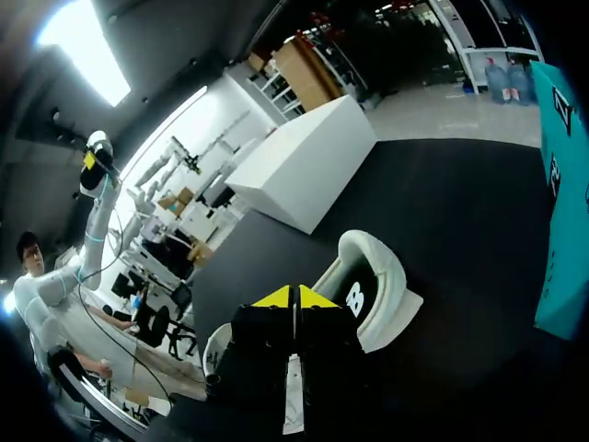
is the camera less than 30cm away from the sneaker at (367, 285) -> Yes
Can you tell how far the point at (139, 144) is from the camera in cm? No need to be exact. Number only. -> 331
Straight-line distance, the point at (187, 229) to the sneaker at (367, 285) in cm? No need to be exact. Number only. -> 375
Who is nearer to the camera, the point at (212, 115) or the point at (426, 109)? -> point at (426, 109)
